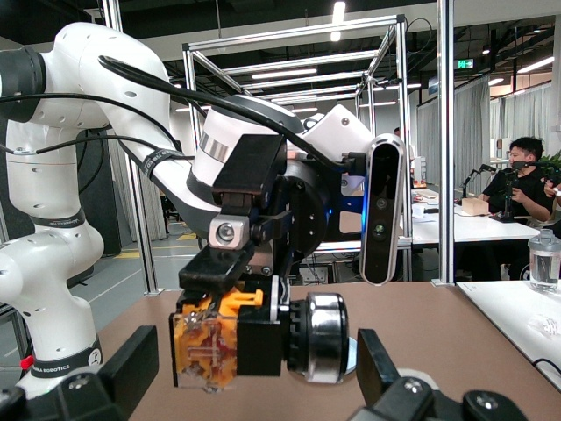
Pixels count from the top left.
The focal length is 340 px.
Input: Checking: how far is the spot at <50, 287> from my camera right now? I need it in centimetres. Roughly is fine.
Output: 62cm
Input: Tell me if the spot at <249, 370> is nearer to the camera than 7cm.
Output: No
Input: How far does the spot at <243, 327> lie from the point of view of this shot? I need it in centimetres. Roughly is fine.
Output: 17cm
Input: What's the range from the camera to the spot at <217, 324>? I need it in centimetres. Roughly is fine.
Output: 17cm
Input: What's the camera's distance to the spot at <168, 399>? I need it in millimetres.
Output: 742mm
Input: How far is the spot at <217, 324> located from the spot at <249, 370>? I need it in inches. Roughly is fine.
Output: 1in
